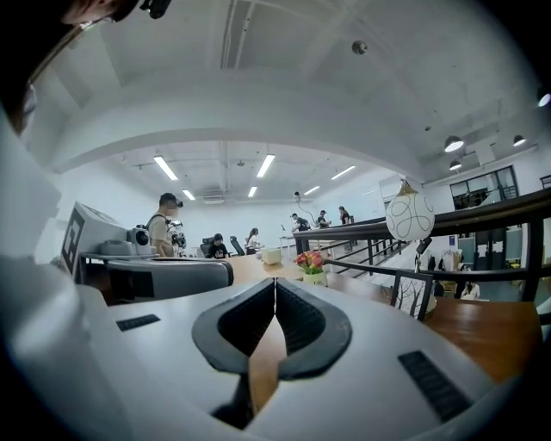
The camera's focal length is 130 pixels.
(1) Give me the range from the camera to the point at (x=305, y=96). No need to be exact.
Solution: Looks like 158 cm.
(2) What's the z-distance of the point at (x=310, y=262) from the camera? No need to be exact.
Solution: 59 cm or so.
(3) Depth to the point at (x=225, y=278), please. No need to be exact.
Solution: 9 cm from the camera.
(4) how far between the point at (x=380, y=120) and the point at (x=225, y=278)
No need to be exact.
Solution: They're about 380 cm apart.
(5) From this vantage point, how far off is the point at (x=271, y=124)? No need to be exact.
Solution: The point at (x=271, y=124) sits about 140 cm away.
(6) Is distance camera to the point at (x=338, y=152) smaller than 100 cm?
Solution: No
